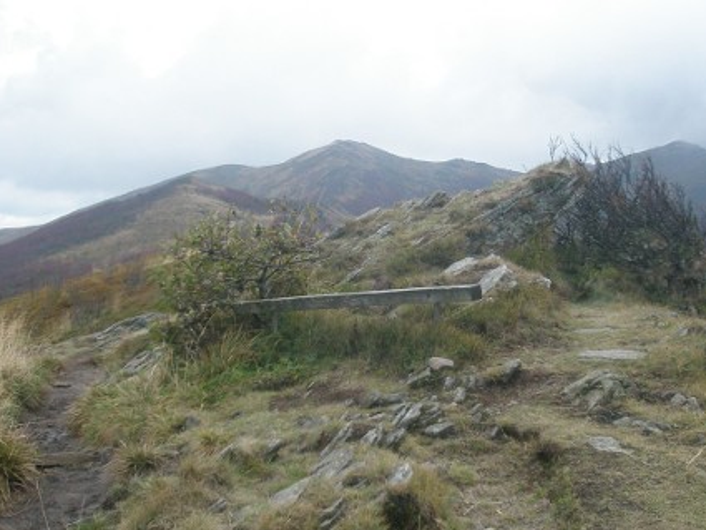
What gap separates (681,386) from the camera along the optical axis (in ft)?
19.7

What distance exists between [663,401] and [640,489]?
179 cm

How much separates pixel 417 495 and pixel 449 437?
4.28 feet

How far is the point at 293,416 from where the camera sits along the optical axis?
22.4 feet

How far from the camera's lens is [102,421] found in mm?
7897

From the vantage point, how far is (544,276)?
1114 centimetres

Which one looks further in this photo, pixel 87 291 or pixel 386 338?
pixel 87 291

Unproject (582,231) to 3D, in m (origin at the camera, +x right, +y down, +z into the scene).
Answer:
(4.30, -0.62, 13.17)

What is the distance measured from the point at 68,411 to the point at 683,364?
717cm

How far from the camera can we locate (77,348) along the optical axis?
14.8 metres

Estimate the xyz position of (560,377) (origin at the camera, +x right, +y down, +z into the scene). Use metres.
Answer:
(1.99, 1.08, 6.68)

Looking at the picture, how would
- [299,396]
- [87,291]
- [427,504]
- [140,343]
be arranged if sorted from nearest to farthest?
[427,504] → [299,396] → [140,343] → [87,291]

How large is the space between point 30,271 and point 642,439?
185 ft

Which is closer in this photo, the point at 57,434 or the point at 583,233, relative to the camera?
the point at 57,434

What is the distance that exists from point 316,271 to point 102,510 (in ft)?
23.9

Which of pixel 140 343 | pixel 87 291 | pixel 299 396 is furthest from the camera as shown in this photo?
pixel 87 291

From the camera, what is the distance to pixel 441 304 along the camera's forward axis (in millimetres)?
8417

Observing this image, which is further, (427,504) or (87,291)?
(87,291)

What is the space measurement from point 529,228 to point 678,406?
26.2ft

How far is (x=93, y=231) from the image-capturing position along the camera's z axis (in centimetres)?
6956

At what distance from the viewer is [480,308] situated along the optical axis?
8.57 m

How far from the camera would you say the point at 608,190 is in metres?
13.8

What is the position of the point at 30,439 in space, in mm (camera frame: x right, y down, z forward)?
(-3569, 1942, 7994)
